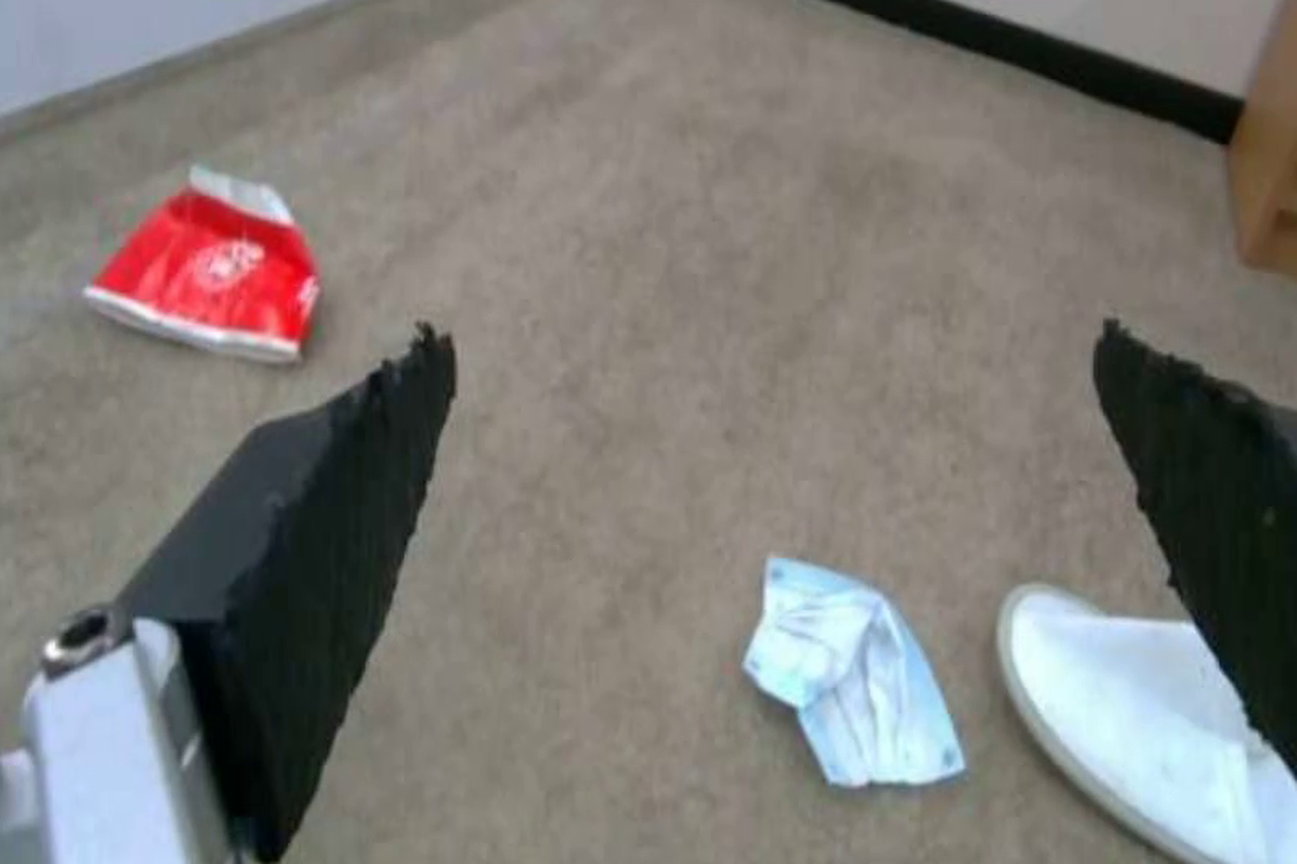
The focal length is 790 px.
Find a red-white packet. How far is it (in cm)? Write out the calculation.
Position in the image: (215, 272)
Edges: (131, 237), (317, 291)
Apparent size = √((317 − 131)² + (291 − 237)²) = 194 px
Physical size ≈ 15.1 cm
Distance = focal length × physical size ÷ apparent size = 790 × 15.1 ÷ 194 = 61.5 cm
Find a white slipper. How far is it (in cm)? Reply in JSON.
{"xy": [1128, 701], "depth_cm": 45.7}
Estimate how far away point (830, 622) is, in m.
0.485
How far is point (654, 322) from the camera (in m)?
0.702
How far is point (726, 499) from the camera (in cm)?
57.2
